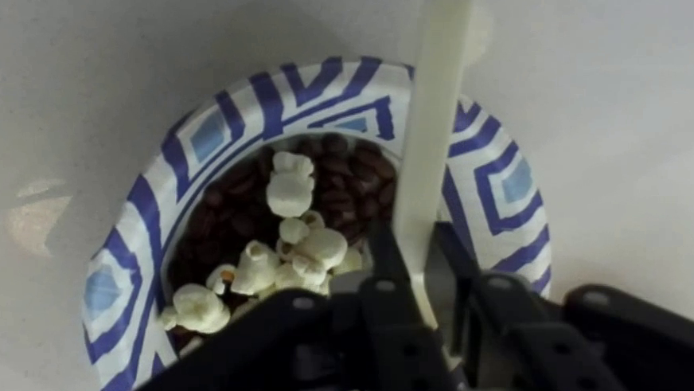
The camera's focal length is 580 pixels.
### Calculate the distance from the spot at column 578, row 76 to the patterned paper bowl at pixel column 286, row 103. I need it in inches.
Just about 5.2 inches.

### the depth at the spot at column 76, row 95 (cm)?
17.2 centimeters, roughly.

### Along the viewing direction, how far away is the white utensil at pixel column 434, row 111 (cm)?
14.7 centimeters, roughly.

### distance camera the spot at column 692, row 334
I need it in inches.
Looks like 4.5 inches.

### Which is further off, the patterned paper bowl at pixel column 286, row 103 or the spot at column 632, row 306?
The patterned paper bowl at pixel column 286, row 103.

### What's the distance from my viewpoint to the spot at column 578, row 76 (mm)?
The spot at column 578, row 76 sits about 234 millimeters away.

